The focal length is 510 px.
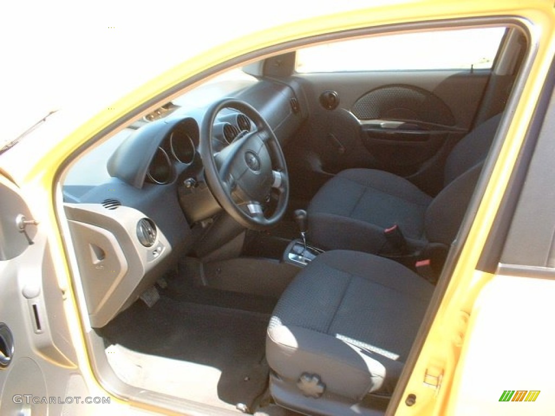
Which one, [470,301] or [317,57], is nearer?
[470,301]

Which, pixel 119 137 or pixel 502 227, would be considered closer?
pixel 502 227

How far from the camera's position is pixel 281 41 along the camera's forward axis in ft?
3.67

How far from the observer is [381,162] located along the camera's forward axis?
3203 mm

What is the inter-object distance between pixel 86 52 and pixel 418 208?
1.69 meters

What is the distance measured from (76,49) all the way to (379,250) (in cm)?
212

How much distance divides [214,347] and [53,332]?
827 millimetres

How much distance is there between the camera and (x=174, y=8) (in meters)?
1.83

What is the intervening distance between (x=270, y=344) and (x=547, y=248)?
84 centimetres

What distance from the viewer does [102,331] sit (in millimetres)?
2010

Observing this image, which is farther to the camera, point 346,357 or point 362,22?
point 346,357

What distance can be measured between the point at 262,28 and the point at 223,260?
130 centimetres

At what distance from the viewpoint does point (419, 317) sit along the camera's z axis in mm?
1668

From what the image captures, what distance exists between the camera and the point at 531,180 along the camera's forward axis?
0.97m

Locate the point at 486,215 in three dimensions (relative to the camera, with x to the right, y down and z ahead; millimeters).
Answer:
(412, 14, 1012)

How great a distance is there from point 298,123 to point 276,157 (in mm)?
1086

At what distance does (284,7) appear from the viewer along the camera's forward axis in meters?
1.16

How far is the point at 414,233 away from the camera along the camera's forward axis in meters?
2.41

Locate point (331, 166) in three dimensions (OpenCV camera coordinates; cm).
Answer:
(35, -27, 333)

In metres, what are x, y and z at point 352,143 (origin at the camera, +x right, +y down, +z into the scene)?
(0.47, -0.41, 3.23)

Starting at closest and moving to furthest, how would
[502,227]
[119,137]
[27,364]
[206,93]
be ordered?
[502,227] < [27,364] < [119,137] < [206,93]

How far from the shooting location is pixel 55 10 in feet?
15.5

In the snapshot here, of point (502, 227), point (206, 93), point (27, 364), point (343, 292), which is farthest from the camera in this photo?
point (206, 93)
